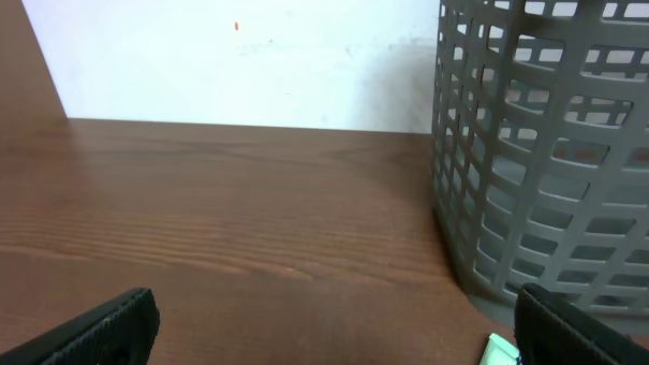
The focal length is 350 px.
The nearer to the camera, of the point at (123,358) and the point at (236,268), is the point at (123,358).
The segment joining the point at (634,248) and the point at (407,350) has a length of 16.1 centimeters.
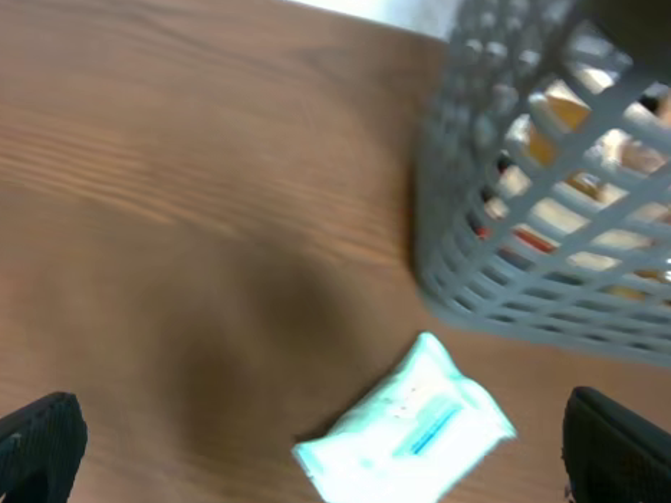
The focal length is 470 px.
The nearer to the camera, of the point at (124,280) and the point at (477,178), is the point at (477,178).
The segment joining the point at (477,178) and the point at (247,319) has a length of 18.4 centimeters.
